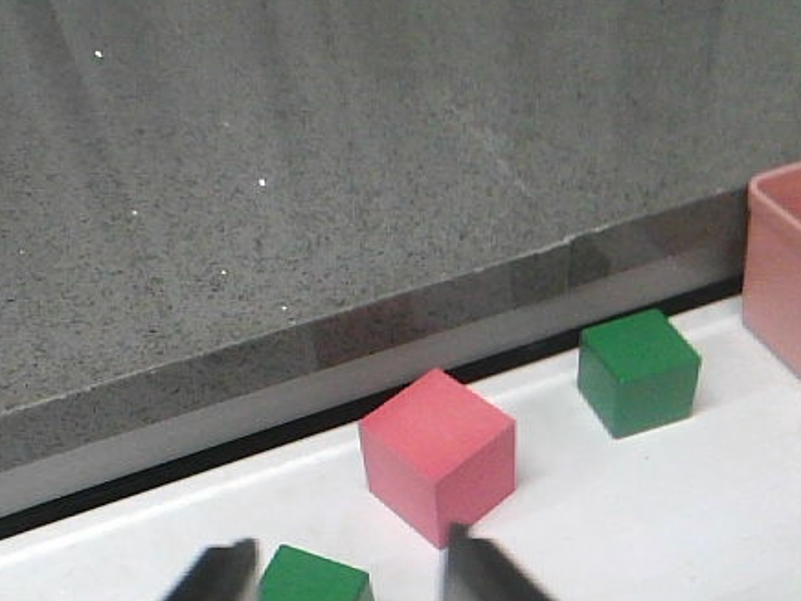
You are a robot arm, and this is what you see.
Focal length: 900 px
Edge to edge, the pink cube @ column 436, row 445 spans three inches.
